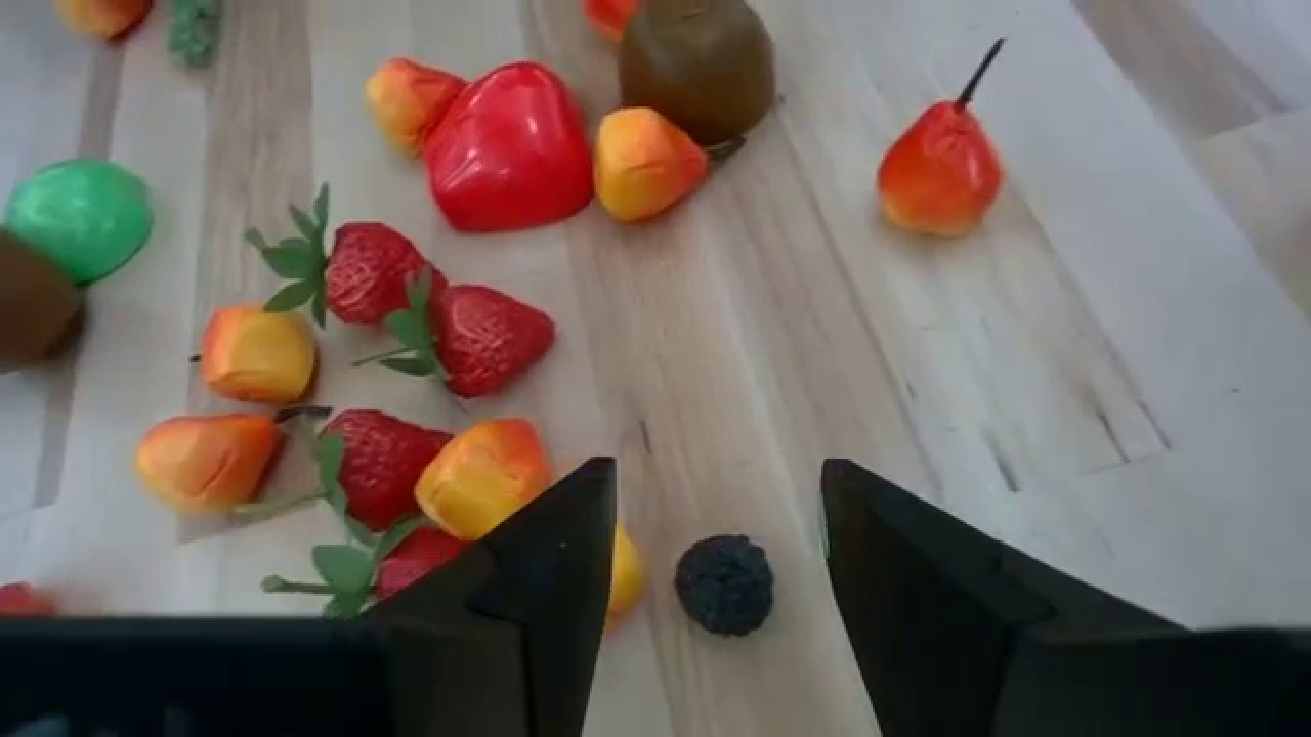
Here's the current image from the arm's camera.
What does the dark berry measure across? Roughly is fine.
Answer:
2 centimeters
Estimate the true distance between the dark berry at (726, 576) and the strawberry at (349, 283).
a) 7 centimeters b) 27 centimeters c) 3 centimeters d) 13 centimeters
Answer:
d) 13 centimeters
